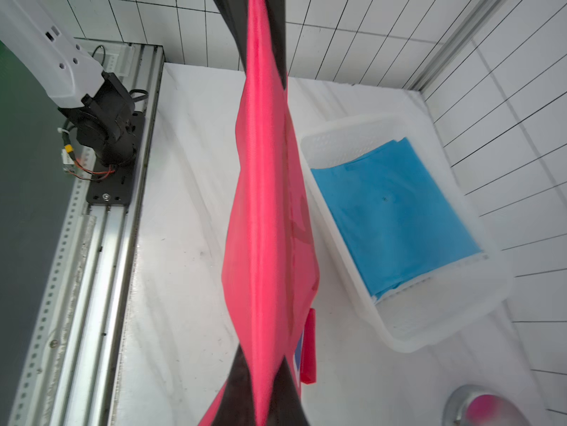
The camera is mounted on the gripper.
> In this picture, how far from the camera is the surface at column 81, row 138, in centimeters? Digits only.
33.8
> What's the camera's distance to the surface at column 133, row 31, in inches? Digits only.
20.5
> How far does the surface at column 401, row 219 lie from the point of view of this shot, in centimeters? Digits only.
43.8
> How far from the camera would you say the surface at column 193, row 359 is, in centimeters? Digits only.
34.2
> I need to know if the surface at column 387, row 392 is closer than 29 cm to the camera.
no
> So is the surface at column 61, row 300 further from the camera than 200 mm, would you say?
yes
